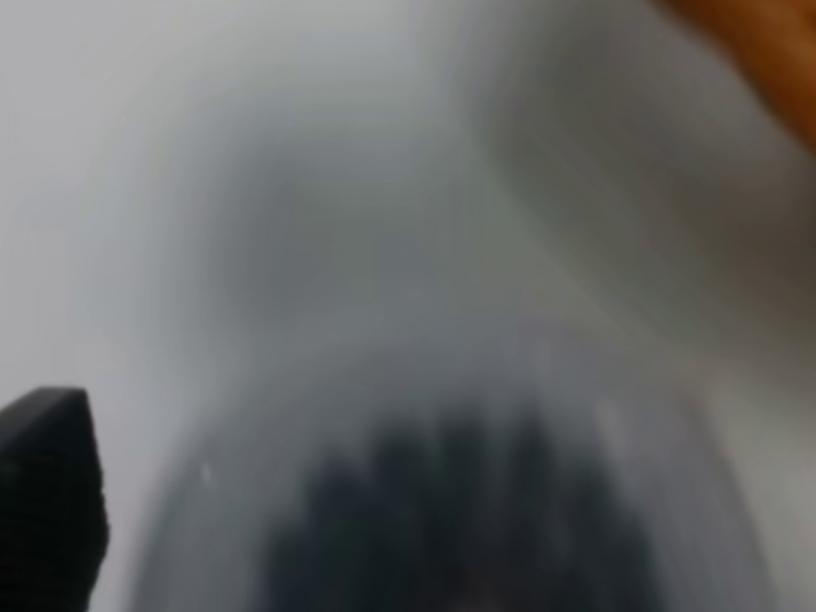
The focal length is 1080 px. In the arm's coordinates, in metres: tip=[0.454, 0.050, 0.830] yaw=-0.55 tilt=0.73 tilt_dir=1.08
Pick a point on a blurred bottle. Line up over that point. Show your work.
Blurred bottle: at (454, 487)
Spot straight below the gripper: (545, 515)
Error right in the picture ≈ -0.018 m
Error up in the picture ≈ 0.005 m
Picture right, in the arm's axes = (cos(yaw), sin(yaw)) = (cos(-0.55), sin(-0.55)) = (0.853, -0.523)
Picture up, in the arm's axes = (-sin(yaw), cos(yaw)) = (0.523, 0.853)
Move = error right × picture right + error up × picture up = -0.018 × (0.853, -0.523) + 0.005 × (0.523, 0.853) = (-0.013, 0.014) m
New position = tip + move = (0.454, 0.050) + (-0.013, 0.014) = (0.441, 0.064) m
Distance to move = √((-0.013)² + 0.014²) = 0.019 m
Lined up already (within 0.02 m)? 0.019 < 0.02, so yes
